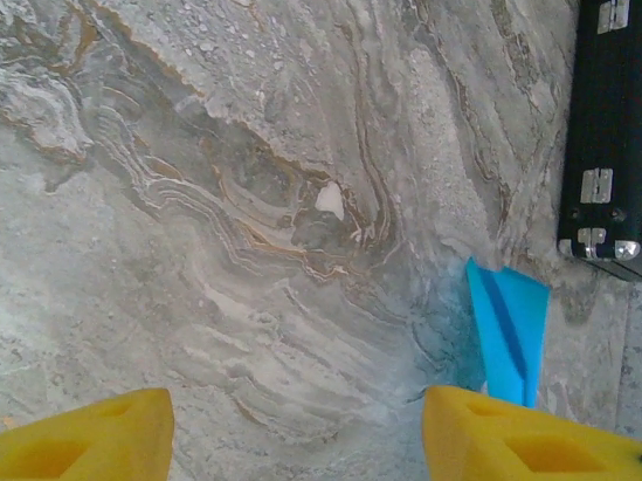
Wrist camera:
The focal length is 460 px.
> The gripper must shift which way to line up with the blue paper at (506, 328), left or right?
Right.
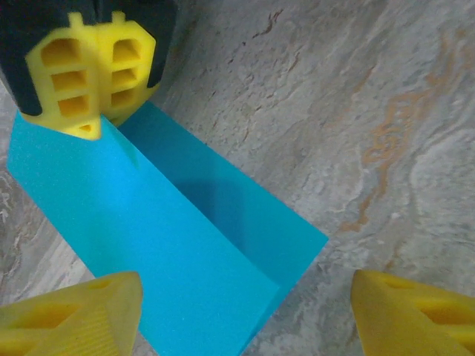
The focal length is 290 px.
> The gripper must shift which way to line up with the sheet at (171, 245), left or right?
Left.
